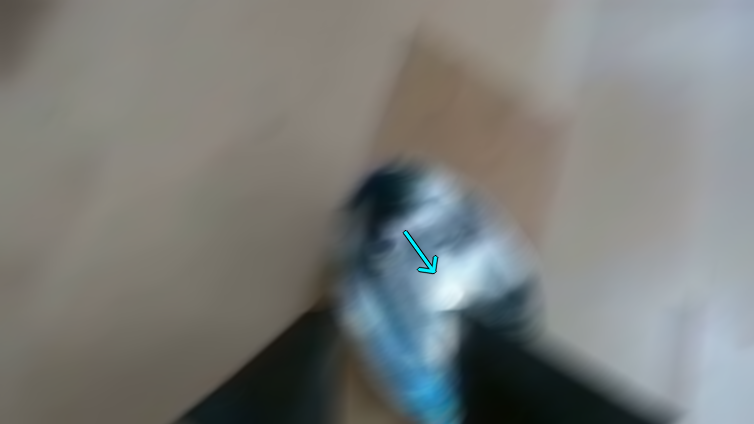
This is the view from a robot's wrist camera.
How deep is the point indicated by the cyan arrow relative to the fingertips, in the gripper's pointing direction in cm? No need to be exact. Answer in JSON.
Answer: {"value_cm": 2}
